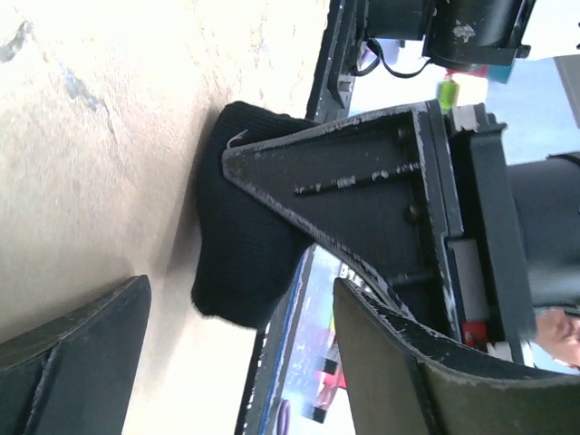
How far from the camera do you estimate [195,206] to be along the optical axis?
0.611ft

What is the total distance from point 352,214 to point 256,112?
0.064m

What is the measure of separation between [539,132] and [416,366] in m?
2.761

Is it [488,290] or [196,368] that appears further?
[196,368]

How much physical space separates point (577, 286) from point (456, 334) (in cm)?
5.0

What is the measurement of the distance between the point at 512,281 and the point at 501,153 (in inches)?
1.67

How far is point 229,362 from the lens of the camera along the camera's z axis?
0.286 m

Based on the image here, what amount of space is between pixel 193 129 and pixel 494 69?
31.8 centimetres

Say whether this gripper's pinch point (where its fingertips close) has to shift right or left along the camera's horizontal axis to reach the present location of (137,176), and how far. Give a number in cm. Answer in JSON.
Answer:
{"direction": "left", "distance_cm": 3.7}

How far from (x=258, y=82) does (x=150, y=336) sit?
15.1cm

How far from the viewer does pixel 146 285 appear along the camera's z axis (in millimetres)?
137

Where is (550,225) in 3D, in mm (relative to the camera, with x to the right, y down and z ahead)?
(91, 3, 144)

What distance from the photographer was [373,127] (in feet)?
0.504

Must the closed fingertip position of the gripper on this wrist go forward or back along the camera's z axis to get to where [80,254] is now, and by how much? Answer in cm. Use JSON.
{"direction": "back", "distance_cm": 2.7}

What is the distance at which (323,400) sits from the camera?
90.0 cm

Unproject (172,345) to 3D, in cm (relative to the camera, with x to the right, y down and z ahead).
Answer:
(-6.0, 6.5, 19.4)

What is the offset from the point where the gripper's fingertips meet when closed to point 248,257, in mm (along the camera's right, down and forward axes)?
(2, -9, 13)

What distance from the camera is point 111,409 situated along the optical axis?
10.4 centimetres

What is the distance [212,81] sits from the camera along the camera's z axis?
0.177 metres

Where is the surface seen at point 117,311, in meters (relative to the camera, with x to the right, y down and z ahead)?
(-0.049, 0.027, 0.107)

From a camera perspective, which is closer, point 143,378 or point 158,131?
point 158,131

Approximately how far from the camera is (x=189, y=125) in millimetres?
167

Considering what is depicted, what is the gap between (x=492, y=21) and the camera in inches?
13.28

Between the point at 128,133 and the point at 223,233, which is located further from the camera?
the point at 223,233

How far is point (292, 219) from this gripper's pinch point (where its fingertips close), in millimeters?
33

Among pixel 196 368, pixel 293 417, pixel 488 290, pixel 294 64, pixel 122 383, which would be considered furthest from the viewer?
pixel 293 417

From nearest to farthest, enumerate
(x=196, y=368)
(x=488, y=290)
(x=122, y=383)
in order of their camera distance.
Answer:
(x=122, y=383), (x=488, y=290), (x=196, y=368)
